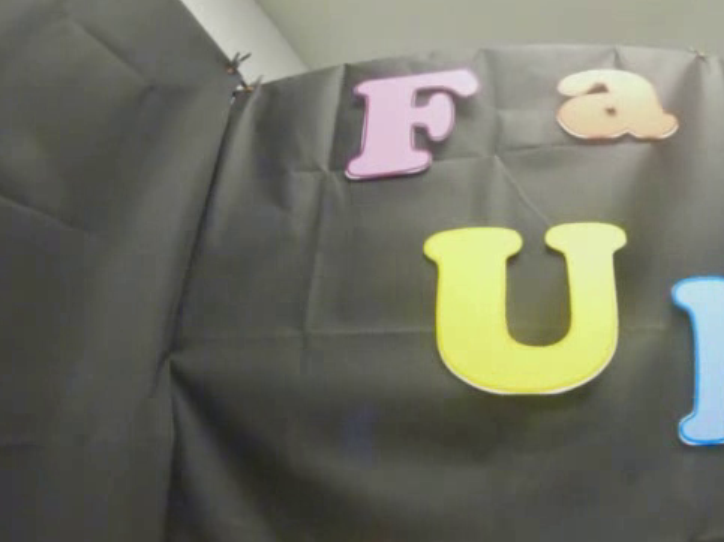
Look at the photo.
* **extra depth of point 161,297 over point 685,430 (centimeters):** 29
